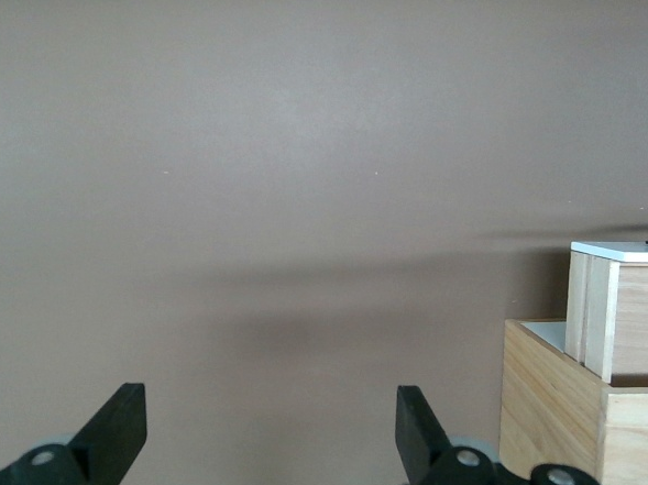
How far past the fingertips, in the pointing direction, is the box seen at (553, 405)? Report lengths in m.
0.288
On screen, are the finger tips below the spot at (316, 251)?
yes
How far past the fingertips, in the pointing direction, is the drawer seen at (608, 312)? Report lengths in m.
0.244
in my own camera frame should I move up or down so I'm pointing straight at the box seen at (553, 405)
down
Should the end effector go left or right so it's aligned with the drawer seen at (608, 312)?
right
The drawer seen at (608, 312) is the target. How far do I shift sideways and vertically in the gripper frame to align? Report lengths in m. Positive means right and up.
[+0.310, -0.036]
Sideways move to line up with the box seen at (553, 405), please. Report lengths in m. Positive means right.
+0.289
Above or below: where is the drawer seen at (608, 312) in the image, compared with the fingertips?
above
